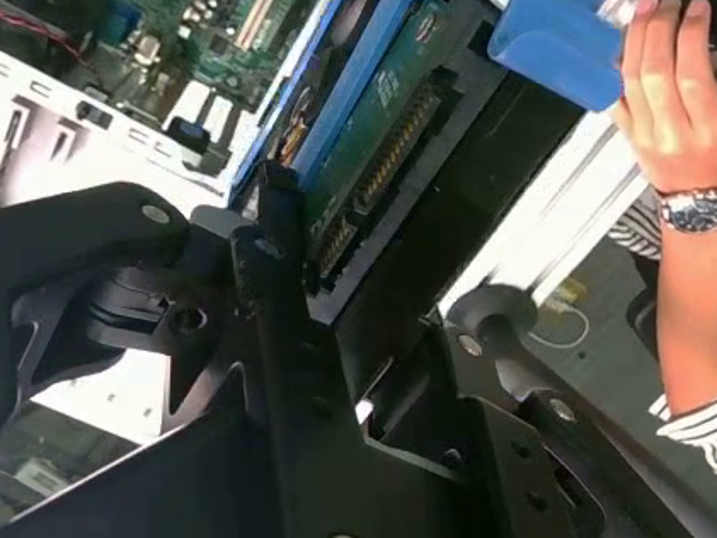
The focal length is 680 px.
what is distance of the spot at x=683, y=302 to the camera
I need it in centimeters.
approx. 60.5 centimeters
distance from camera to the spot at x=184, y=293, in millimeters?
approx. 112 millimeters
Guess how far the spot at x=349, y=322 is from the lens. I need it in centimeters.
approx. 12.4 centimeters
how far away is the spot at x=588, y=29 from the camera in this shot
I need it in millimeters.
approx. 100 millimeters
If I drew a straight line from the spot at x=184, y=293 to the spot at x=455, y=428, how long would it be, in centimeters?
approx. 4.9 centimeters
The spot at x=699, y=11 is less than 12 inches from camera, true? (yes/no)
no
